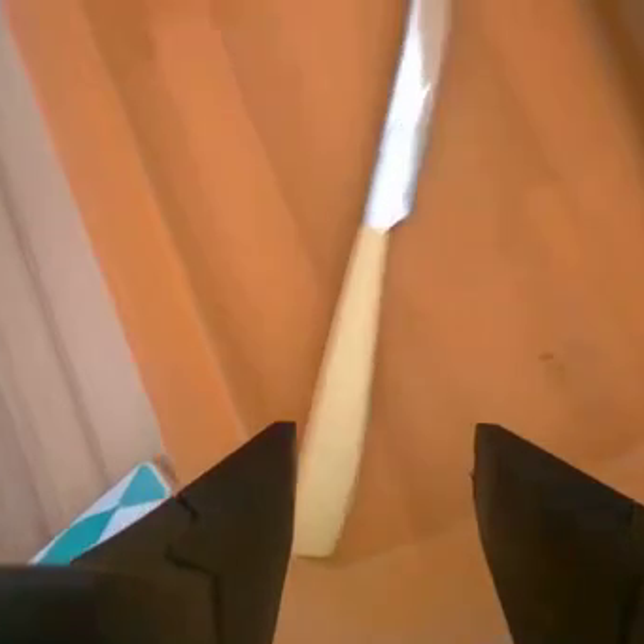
I want to know the distance between the gripper fingertips and the knife at (357,359). [cm] A rough figure will do. 9
